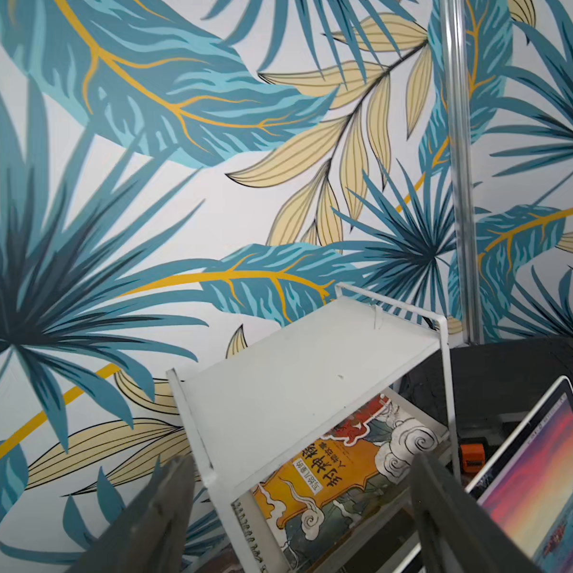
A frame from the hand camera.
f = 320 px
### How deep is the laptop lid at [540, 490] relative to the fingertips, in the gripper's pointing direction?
approximately 11.1 centimetres

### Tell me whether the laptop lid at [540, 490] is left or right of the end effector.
right

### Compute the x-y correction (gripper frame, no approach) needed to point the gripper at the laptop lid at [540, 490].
21.1 centimetres to the right, 18.8 centimetres down

